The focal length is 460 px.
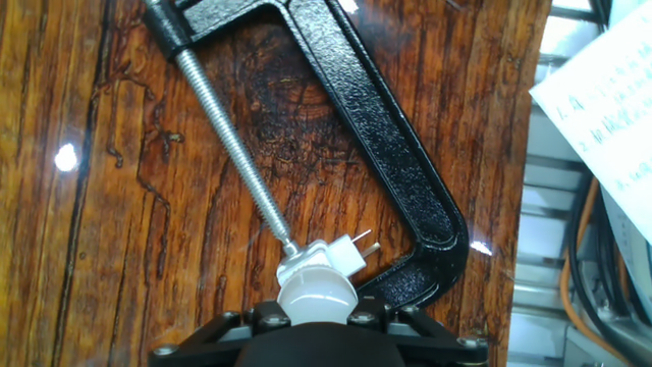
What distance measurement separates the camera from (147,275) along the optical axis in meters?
0.366

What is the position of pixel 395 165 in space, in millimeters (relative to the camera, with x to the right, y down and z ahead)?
(52, -11, 357)

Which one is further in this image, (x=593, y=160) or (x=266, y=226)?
(x=266, y=226)

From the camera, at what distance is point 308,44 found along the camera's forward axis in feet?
1.157

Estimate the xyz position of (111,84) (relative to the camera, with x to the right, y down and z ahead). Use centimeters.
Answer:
(-17.1, -7.5, 36.3)

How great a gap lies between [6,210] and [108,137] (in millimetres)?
99

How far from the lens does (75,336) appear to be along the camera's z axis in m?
0.367

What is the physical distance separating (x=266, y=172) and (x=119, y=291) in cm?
14.9

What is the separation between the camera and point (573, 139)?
288 millimetres

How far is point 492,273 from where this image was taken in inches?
14.54

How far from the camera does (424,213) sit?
1.174 ft

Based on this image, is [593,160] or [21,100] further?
[21,100]

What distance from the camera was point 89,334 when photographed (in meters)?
0.367

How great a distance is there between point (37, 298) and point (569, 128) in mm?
408

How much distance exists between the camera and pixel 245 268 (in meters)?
0.367

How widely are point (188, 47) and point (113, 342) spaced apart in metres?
0.238

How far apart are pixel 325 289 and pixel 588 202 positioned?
24.2 centimetres

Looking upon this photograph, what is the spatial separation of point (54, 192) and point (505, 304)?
0.369 meters

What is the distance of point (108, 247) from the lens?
1.202 ft

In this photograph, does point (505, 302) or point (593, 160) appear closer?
point (593, 160)

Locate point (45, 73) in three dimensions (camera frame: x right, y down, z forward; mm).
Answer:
(-222, -82, 362)
